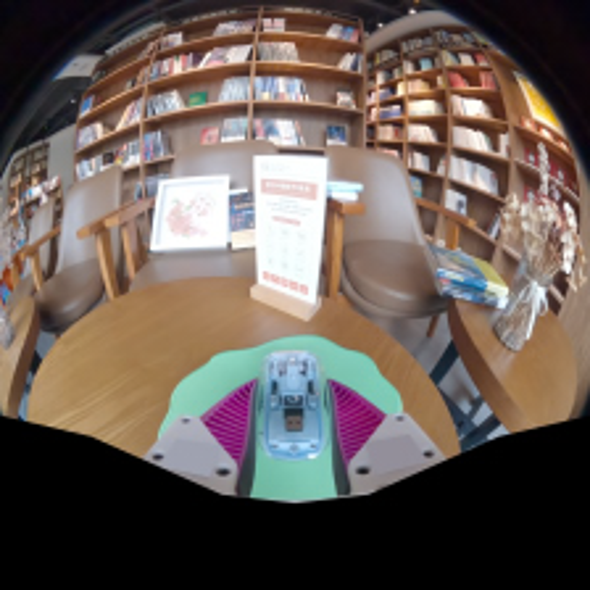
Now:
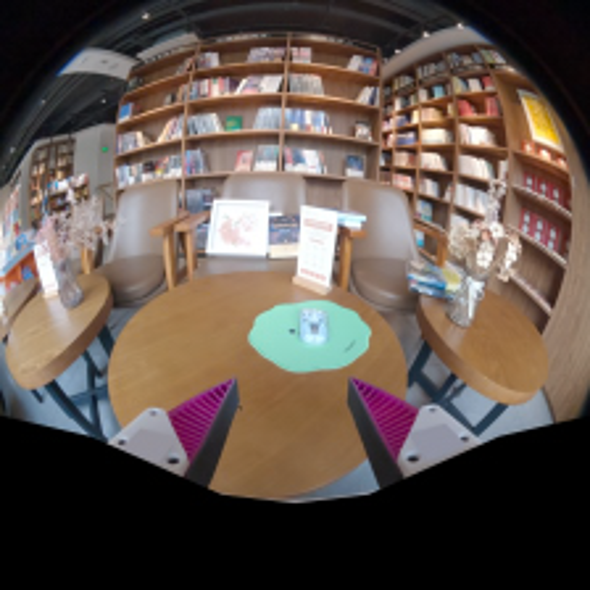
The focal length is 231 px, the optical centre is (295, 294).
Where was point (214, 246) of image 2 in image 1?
[160, 240]
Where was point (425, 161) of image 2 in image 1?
[413, 134]
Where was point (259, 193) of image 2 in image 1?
[217, 167]
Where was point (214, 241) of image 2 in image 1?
[160, 233]
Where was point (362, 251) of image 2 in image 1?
[356, 231]
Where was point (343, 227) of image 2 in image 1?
[333, 201]
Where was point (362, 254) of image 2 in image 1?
[356, 235]
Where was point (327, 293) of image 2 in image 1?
[314, 317]
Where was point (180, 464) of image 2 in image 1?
on the gripper
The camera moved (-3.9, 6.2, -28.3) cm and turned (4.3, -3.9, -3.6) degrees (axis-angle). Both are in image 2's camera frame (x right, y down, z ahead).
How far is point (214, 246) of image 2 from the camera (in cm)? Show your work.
In image 1: (160, 240)
Lens distortion: too large to triangulate
Depth ≈ 105.5 cm
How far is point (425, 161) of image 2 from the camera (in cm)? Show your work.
In image 1: (413, 134)
Lens distortion: too large to triangulate
Depth ≈ 228.3 cm
